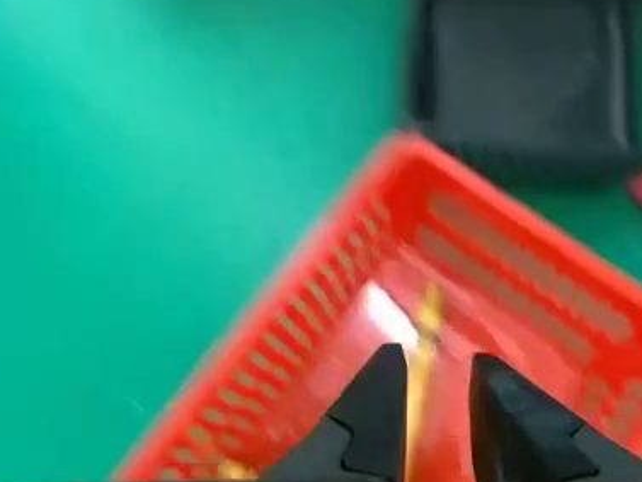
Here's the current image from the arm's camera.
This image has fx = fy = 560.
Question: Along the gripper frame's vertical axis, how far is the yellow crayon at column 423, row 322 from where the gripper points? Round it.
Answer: 3 centimetres down

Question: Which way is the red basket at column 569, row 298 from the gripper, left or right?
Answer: Right

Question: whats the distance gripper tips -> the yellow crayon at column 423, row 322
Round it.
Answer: 10 centimetres

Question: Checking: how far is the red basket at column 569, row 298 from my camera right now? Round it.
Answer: 18 centimetres

